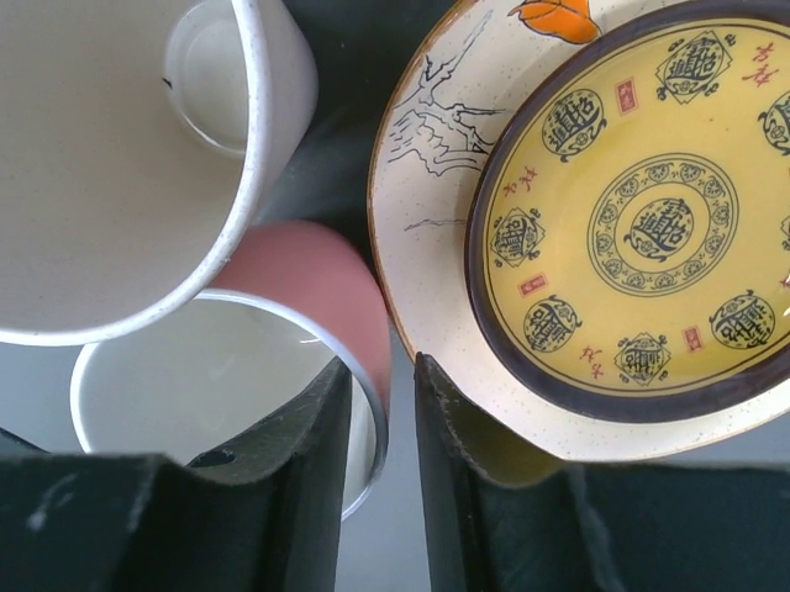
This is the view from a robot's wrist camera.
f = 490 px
The fingertips would come level with the cup located at (x=154, y=116) after a forward move of 3.2 in.
Compared with the fingertips, the small yellow patterned plate located at (x=630, y=234) sits off to the side by 3.6 in to the right.
Along the tool axis, the cream bird-painted plate located at (x=491, y=49) sits beyond the tool tip by 3.1 in.
The gripper's remaining advance to be level with the small yellow patterned plate located at (x=630, y=234) is 2.1 in.
The sideways correction needed to align the end effector with the cream bird-painted plate located at (x=491, y=49) is 1.4 in to the right.
